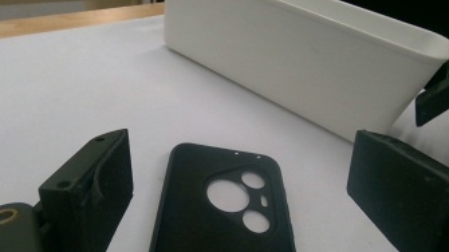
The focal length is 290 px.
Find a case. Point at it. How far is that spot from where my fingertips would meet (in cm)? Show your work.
Where the fingertips would meet: pixel (236, 148), depth ≈ 11.2 cm
Case: pixel (221, 229), depth ≈ 17.0 cm
Ahead = object depth − fingertip depth = 17.0 − 11.2 = 5.8 cm
Right of the fingertips ≈ -0.3 cm
Down from the fingertips ≈ 4.8 cm
Total distance = √(ahead² + right² + down²) = √(5.8² + (-0.3)² + 4.8²) = 7.5 cm
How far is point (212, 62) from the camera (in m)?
0.317
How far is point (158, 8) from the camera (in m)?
0.507
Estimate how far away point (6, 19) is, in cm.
120.8
